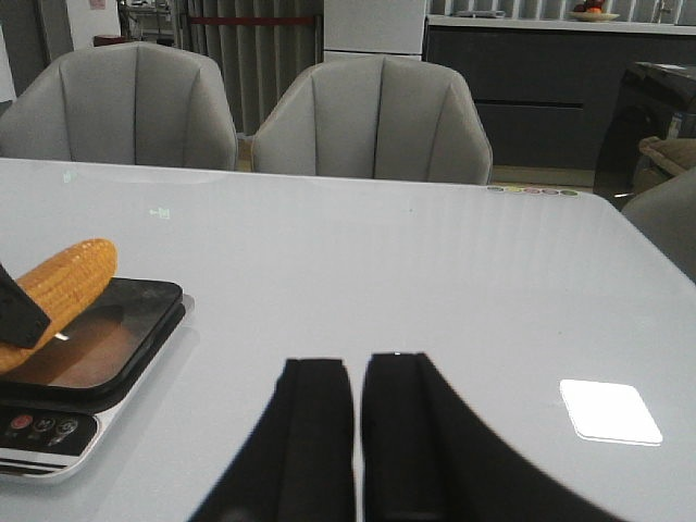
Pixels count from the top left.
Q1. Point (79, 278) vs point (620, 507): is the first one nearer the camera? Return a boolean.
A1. false

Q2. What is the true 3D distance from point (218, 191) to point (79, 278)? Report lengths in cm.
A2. about 43.1 cm

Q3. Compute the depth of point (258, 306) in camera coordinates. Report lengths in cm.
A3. about 50.2 cm

